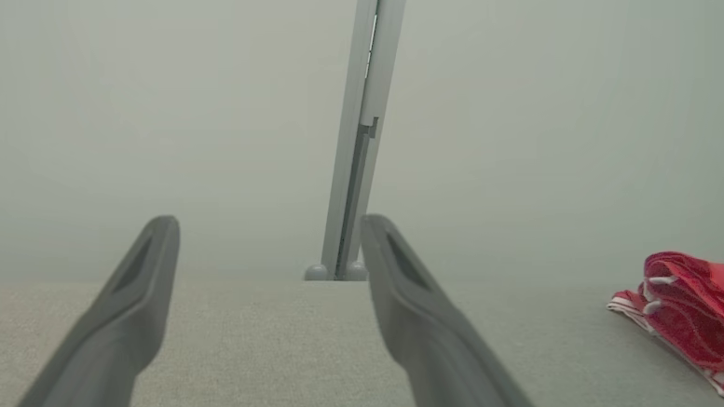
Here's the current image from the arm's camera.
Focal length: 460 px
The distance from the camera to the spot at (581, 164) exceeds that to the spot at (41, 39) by 36.8 centimetres.
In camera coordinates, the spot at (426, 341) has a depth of 7.7 centimetres.
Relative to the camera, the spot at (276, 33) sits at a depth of 64.9 centimetres.
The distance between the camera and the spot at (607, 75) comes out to 85.7 centimetres.
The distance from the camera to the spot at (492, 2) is 74.2 centimetres.
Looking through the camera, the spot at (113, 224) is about 66.3 centimetres away.
